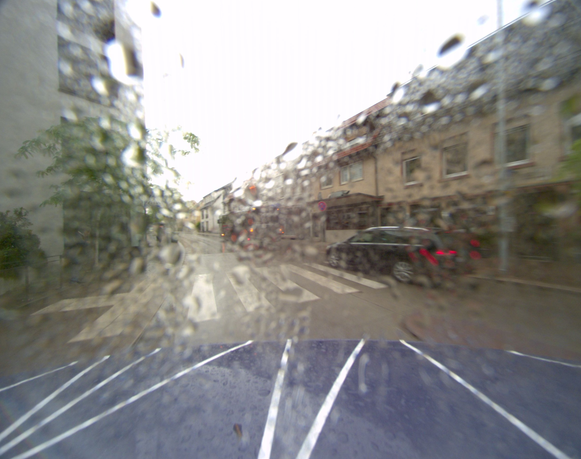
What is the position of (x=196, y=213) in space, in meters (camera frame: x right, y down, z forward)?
(-26.40, -4.49, 61.54)

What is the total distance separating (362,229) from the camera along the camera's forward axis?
47.1 feet

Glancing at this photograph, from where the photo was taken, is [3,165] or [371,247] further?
[3,165]

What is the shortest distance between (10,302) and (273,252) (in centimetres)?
1022

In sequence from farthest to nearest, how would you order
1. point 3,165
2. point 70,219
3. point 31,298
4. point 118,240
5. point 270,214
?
point 270,214, point 118,240, point 70,219, point 3,165, point 31,298

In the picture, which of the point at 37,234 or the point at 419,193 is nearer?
the point at 37,234

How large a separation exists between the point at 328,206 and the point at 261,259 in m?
7.39

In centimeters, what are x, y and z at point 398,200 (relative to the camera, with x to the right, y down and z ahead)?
(621, -170, 1267)

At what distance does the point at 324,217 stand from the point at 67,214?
1472 centimetres

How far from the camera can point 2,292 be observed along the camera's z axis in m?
5.30

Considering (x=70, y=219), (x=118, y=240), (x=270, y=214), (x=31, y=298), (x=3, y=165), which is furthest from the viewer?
(x=270, y=214)

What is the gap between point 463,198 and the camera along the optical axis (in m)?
10.0

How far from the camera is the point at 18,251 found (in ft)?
19.0

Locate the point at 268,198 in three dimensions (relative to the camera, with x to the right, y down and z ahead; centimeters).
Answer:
(-268, -362, 2587)

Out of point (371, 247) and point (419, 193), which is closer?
point (371, 247)

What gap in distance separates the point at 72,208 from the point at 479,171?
18206mm

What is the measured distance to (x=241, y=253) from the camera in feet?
43.9

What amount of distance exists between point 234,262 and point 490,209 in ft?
37.2

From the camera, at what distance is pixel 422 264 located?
5157 mm

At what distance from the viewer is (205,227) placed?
53.8m

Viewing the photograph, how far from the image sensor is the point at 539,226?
12.5 metres

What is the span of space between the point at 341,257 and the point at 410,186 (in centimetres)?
730

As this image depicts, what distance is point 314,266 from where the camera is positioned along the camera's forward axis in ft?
28.8
